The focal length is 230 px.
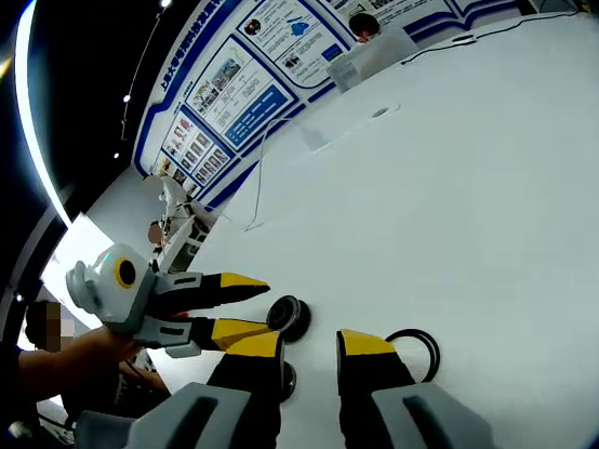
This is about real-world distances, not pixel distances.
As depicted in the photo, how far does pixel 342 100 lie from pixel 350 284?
834mm

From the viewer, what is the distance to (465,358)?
0.085 m

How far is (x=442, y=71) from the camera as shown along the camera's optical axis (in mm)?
357

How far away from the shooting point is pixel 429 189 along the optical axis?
7.56 inches

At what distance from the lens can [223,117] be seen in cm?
244.5

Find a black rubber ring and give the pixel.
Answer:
(415, 348)

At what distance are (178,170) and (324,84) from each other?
271.0 cm

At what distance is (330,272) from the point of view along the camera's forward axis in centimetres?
22.0

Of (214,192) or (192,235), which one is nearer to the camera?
(192,235)

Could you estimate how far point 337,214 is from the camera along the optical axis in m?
0.280

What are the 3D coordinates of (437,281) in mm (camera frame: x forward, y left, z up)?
(132, -94, -39)

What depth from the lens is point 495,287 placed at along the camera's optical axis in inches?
3.78

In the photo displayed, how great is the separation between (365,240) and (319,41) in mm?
2119

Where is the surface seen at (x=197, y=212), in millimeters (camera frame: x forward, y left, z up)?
(2219, 1067, 123)

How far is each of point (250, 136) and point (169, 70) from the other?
144.4cm

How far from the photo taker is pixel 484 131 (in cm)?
17.4

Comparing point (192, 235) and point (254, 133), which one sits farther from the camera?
point (254, 133)

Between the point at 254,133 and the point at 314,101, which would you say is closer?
the point at 314,101
